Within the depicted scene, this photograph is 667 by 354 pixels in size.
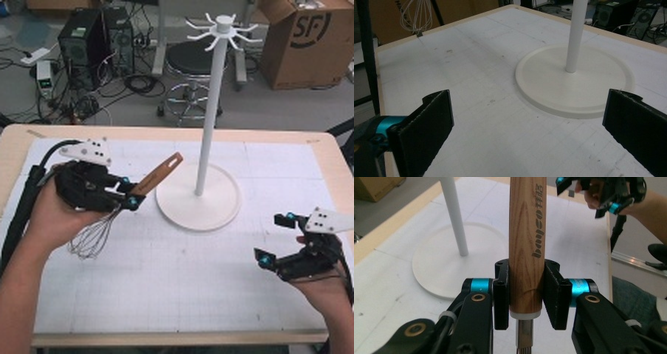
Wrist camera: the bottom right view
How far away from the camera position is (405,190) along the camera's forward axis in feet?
4.946

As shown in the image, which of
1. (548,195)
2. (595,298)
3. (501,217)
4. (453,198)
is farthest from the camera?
(548,195)

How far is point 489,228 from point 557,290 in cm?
35.4

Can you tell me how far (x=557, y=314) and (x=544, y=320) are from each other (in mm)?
234

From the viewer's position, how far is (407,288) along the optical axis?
0.301 m

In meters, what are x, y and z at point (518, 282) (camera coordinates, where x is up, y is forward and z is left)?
(-0.009, 0.081, -0.004)

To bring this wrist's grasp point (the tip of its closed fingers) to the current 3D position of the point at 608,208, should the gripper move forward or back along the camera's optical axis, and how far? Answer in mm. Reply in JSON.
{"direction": "forward", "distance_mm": 154}

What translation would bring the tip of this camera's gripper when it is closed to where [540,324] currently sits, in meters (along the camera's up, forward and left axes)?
(-0.096, 0.168, -0.043)

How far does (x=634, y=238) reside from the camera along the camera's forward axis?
1.341 m

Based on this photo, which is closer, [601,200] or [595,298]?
[595,298]

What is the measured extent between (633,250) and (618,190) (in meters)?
1.268

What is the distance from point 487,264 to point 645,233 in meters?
1.639

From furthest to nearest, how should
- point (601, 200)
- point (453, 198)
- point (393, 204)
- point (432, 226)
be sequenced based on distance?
point (393, 204), point (432, 226), point (601, 200), point (453, 198)

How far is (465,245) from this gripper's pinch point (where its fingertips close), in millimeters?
232

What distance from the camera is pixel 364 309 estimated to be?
0.271 meters

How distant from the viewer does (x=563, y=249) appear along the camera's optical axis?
15.40 inches

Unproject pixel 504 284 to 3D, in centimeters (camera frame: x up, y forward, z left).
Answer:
(-0.8, 6.8, 0.3)

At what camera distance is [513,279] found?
0.082m

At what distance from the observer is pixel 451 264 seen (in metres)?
0.327

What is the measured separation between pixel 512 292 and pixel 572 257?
1.089 ft

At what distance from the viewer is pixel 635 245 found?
1.292 meters

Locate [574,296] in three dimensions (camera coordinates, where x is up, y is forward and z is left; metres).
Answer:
(-0.014, 0.071, -0.028)

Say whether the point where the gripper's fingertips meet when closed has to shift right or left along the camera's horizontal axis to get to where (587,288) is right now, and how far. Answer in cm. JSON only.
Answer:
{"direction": "right", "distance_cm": 2.5}

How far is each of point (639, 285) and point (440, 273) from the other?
4.243ft

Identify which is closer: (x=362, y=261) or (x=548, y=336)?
(x=548, y=336)

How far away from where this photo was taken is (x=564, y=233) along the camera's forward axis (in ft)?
1.394

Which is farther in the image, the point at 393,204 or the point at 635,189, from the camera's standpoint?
the point at 393,204
